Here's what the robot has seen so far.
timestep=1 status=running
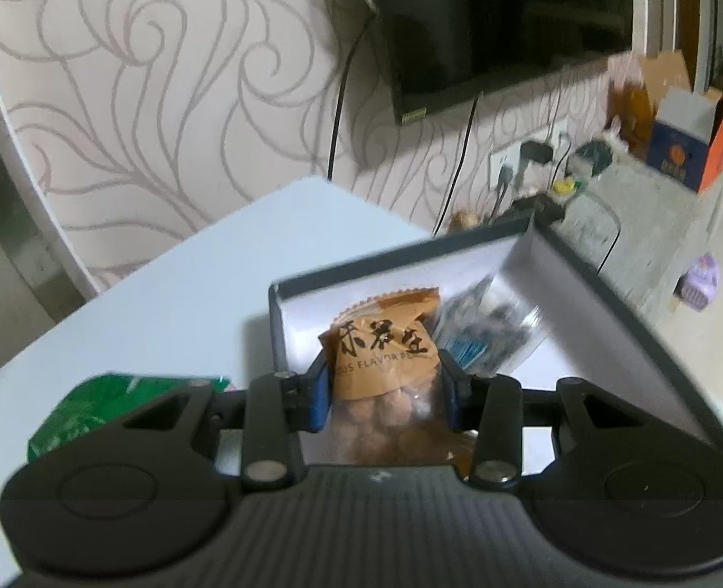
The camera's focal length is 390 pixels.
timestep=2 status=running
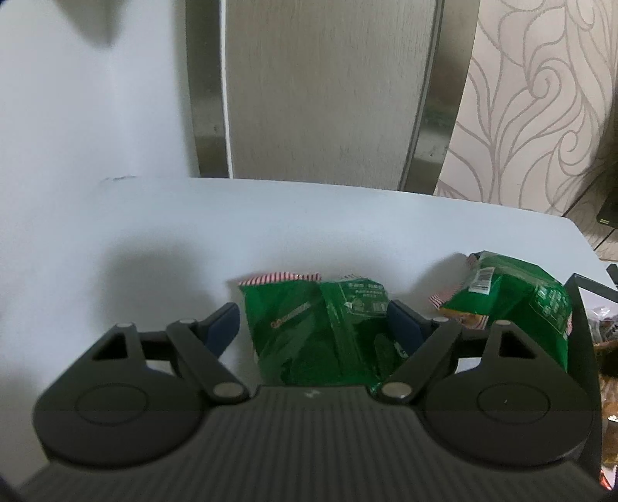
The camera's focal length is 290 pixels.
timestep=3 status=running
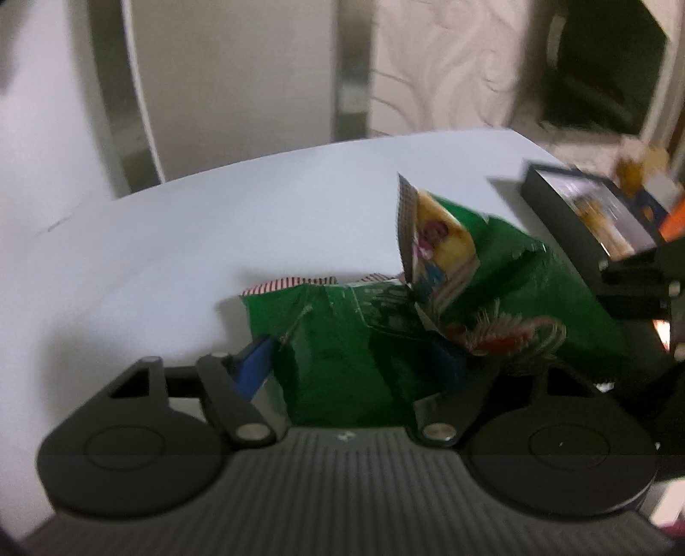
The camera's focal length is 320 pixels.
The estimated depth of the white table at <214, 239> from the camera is 10.7 inches.
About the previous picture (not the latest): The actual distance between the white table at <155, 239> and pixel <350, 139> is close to 12.0 inches.
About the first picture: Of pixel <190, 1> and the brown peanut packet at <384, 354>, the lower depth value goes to the brown peanut packet at <384, 354>.
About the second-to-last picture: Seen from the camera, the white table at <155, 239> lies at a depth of 10.7 inches.
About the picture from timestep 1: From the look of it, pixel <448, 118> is 24.6 inches from the camera.
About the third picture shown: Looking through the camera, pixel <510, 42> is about 19.8 inches away.
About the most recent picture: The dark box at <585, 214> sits 10.4 inches from the camera.
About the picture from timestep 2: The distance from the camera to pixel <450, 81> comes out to 12.9 inches.
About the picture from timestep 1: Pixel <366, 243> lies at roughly 12.0 inches from the camera.
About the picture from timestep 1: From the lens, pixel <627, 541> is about 1.5 inches away.
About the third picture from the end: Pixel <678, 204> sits 31.1 inches from the camera.
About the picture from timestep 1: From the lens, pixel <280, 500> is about 2.2 inches away.
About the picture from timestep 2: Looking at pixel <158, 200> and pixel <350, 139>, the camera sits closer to pixel <158, 200>.
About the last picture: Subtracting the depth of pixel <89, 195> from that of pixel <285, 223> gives -4.2 inches.
